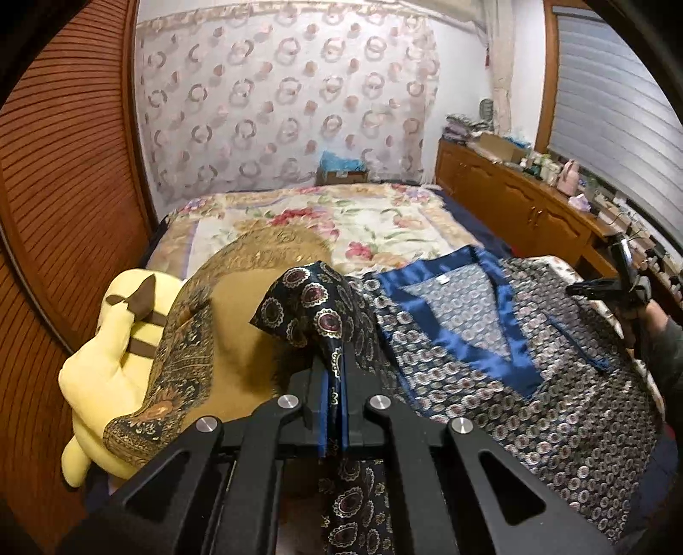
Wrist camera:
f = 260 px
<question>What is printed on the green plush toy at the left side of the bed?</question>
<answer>The plush toy is yellow, not green, and it has brown markings.</answer>
<question>Which sits further from the lens, the floral bedspread at (325, 218) or the point at (206, 86)?</question>
<answer>point at (206, 86)</answer>
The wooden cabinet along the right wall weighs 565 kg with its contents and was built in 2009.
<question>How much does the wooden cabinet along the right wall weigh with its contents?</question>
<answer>It weighs 565 kg with its contents.</answer>
<question>The wooden cabinet at (534, 205) vs the golden-brown paisley cloth at (201, 325): is the first one nearer the camera?</question>
<answer>no</answer>
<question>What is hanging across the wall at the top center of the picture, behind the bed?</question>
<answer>It is a pale curtain decorated with a pattern of rings.</answer>
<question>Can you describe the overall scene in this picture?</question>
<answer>A bedroom is seen from a gripper-mounted camera, with clothes and cloths laid out on a bed and a yellow plush toy beside them. A wooden cabinet topped with assorted items runs along the right side under a window blind. At the right edge, a hand holds another dark device.</answer>
